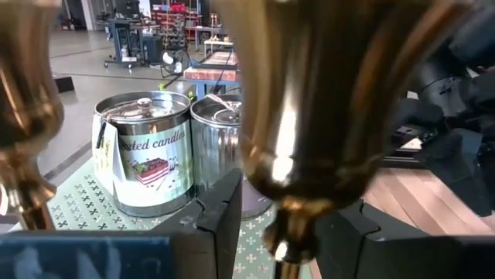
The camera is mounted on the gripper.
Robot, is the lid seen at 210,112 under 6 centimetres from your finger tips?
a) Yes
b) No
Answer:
b
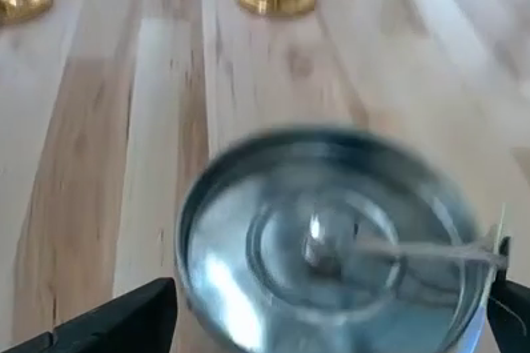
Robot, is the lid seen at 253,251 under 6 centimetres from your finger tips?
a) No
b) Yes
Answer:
b
